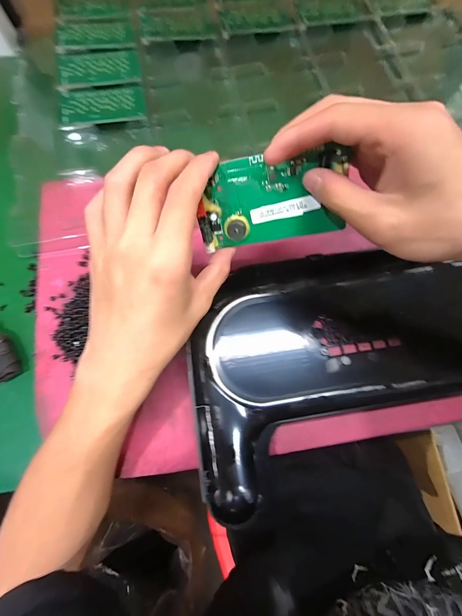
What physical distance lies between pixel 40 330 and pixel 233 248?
0.215 meters

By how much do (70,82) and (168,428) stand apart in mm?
449

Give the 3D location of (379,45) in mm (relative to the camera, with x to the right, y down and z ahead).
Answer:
(215, -379, 408)

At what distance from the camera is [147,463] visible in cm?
25.5

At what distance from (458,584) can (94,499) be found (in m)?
0.324

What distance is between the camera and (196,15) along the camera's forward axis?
417 millimetres

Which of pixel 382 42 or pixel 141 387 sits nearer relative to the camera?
pixel 141 387

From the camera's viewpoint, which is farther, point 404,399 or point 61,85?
point 61,85

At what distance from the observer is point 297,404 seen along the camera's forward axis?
10.52 inches

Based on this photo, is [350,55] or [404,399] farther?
[350,55]

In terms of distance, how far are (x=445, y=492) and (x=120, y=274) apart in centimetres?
65.1

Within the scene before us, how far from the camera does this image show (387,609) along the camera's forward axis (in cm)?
22.2

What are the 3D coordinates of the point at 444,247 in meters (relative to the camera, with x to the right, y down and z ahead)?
(0.119, -0.034, 0.157)

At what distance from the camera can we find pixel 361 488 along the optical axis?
393 mm

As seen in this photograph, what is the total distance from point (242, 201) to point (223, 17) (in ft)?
1.375

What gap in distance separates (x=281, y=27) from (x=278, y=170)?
0.402m

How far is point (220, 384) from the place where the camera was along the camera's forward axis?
270mm

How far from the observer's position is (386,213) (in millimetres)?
156

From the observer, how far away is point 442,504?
1.626ft

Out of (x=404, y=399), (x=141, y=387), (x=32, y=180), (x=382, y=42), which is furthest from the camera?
(x=382, y=42)

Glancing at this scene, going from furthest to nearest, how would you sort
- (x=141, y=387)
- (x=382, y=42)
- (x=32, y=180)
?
(x=382, y=42) > (x=32, y=180) > (x=141, y=387)

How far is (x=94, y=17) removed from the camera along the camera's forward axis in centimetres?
41.2

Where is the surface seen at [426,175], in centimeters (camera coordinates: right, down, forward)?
(9.6, -6.5, 13.9)
